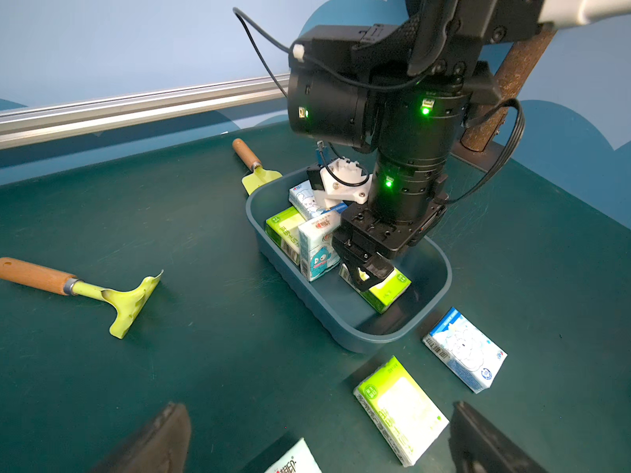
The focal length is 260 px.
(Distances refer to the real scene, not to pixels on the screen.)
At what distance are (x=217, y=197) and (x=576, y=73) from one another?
26.52 inches

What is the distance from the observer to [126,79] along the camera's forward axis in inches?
16.35

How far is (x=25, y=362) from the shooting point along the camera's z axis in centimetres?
24.8

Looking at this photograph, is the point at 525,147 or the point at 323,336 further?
the point at 525,147

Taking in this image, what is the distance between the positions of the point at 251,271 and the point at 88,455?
0.206 metres

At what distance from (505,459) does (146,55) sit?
0.549 meters

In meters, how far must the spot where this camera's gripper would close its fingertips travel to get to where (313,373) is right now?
0.190

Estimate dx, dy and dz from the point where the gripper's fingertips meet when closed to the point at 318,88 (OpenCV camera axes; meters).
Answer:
(0.000, -0.147, 0.088)

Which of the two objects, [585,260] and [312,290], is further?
[585,260]

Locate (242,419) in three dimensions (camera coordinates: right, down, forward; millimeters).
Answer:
(-67, 158, 235)

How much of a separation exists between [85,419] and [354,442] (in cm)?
23.8

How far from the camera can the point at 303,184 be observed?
367 mm

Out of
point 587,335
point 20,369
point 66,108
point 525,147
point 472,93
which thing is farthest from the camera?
point 525,147

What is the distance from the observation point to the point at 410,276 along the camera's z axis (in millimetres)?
345

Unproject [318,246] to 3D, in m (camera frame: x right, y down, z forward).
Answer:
(0.003, 0.012, 0.293)

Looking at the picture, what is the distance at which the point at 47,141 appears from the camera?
388 mm

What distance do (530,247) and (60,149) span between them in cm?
72.5

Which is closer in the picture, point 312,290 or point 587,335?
point 312,290

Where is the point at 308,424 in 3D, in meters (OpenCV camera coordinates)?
(-0.007, 0.164, 0.238)

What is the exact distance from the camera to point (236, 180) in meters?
0.439

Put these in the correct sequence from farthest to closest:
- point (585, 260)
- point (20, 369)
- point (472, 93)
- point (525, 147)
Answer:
1. point (525, 147)
2. point (585, 260)
3. point (20, 369)
4. point (472, 93)

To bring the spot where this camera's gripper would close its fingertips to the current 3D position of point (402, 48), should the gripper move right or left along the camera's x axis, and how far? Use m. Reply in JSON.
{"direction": "right", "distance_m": 0.047}

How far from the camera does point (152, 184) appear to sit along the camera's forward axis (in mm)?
414

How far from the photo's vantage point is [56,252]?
32.4cm

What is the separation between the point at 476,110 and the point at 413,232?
9.6 cm

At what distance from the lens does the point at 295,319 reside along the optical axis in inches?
11.84

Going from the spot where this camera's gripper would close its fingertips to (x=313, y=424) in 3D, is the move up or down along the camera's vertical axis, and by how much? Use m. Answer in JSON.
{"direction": "down", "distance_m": 0.108}
